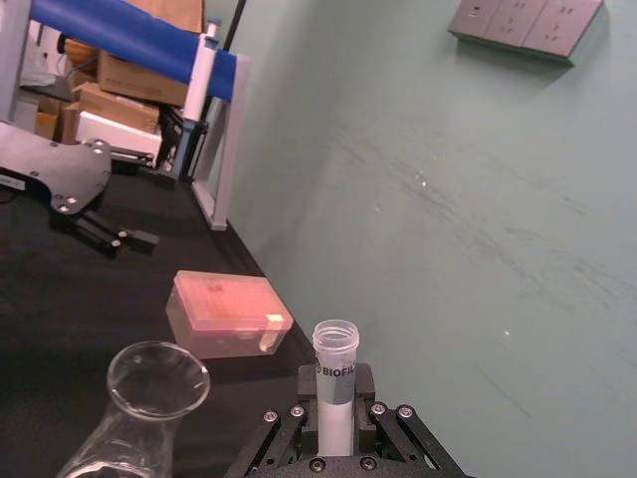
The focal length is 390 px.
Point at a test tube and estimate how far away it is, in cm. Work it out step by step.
Pixel: (334, 338)
Opposite edges: (317, 387), (353, 387)
Size in pixels = 353 − 317 = 36 px
Real size ≈ 1.4 cm
Distance = focal length × real size / size in pixels = 390 × 1.4 / 36 = 15.2 cm
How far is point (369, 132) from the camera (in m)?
0.948
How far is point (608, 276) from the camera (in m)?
0.565
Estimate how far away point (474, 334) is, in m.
0.710
